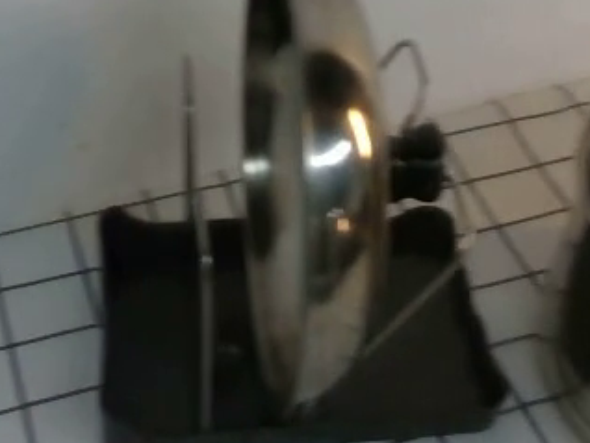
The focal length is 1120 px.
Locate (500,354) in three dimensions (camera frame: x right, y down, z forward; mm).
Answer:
(112, 73, 620)

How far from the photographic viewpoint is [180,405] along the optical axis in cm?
58.4

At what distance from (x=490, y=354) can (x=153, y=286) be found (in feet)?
0.636

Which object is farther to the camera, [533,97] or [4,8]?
[533,97]

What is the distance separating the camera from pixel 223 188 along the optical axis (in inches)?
27.49

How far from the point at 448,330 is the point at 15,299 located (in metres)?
0.243

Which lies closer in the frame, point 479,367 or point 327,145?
point 327,145

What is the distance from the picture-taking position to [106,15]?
584mm

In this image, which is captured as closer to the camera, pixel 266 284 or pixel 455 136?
pixel 266 284

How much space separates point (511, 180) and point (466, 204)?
3.9 centimetres

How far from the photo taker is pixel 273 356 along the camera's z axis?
57.1 cm

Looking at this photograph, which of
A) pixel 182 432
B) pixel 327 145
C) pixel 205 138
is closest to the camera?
pixel 327 145

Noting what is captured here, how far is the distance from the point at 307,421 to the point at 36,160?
0.722ft

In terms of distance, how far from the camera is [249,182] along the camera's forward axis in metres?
0.595

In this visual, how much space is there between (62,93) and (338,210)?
0.253 m

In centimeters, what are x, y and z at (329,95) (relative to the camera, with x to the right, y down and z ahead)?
(1.3, -4.7, 41.6)

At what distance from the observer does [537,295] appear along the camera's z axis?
65.2 cm

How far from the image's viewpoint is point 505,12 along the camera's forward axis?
0.701 m

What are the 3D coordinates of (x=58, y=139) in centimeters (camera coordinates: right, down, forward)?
(-13.6, -4.7, 63.7)

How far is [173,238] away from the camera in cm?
66.0

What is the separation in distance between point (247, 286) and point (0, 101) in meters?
0.170

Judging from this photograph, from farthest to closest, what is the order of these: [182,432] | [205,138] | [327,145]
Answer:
[205,138], [182,432], [327,145]

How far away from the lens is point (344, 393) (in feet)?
1.914
